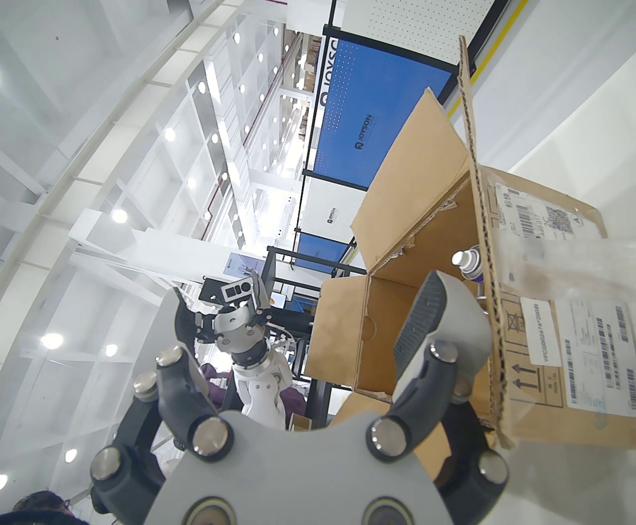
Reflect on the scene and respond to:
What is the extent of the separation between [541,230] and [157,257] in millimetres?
3975

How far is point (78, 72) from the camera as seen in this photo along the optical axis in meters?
2.539

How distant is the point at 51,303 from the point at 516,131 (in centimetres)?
476.8

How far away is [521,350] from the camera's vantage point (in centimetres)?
16.0

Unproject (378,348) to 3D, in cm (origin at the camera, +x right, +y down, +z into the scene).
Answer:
(13.0, 15.3, 44.3)

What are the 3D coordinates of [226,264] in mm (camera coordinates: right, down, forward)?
(-1174, -1, 3492)

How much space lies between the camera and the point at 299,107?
20.468 feet

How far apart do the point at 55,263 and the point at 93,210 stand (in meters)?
0.709

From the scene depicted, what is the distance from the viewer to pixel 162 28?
10.820ft

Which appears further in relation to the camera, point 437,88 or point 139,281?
point 139,281

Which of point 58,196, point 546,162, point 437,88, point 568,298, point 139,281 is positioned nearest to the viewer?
point 568,298

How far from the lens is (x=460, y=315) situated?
8.1cm

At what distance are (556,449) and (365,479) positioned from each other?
351mm

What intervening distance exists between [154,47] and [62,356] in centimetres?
464.2

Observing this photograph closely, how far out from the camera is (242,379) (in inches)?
16.05

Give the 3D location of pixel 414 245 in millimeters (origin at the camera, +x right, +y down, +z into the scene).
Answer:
(170, -31, 377)

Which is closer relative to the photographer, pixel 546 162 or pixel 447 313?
pixel 447 313

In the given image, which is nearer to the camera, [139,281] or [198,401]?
[198,401]

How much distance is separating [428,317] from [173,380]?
3.43 inches

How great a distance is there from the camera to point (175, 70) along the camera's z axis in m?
3.317

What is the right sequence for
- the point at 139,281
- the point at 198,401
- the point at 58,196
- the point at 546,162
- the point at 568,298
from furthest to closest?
the point at 139,281 → the point at 58,196 → the point at 546,162 → the point at 568,298 → the point at 198,401

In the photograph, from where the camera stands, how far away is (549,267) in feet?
0.625

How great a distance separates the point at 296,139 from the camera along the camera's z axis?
247.52 inches
